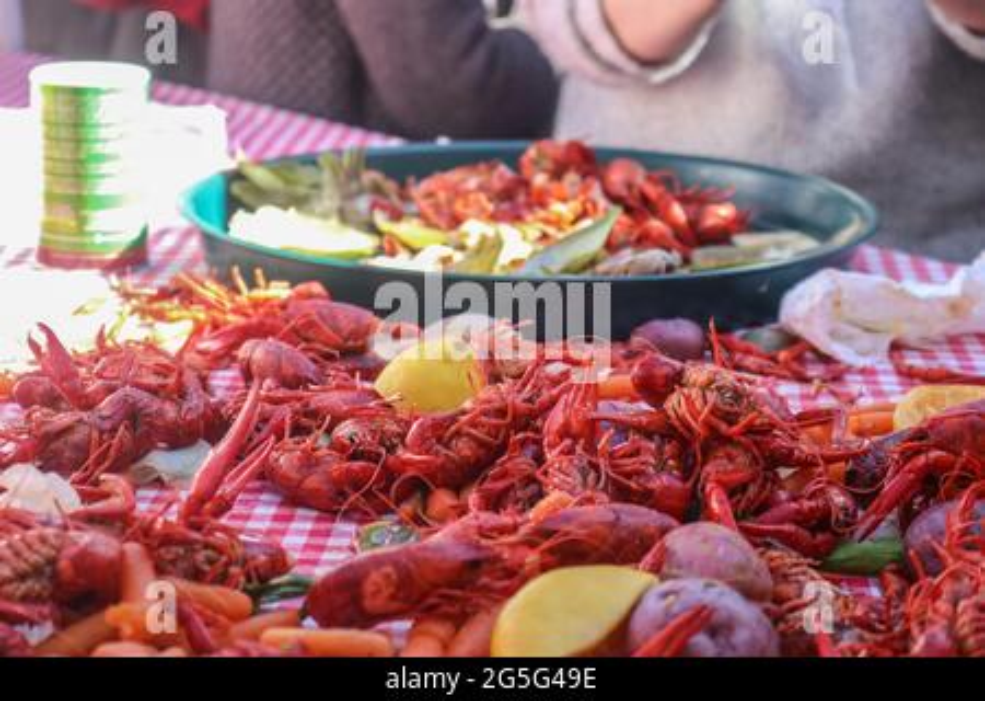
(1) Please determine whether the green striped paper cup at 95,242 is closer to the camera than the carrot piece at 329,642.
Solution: no
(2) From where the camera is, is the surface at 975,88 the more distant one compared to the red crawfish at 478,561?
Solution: yes
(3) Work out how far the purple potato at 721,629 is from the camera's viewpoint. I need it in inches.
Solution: 35.0 in
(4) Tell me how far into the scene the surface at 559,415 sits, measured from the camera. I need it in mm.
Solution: 1084 mm
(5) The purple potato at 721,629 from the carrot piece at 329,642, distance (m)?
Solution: 0.146 m
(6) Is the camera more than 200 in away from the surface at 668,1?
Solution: no
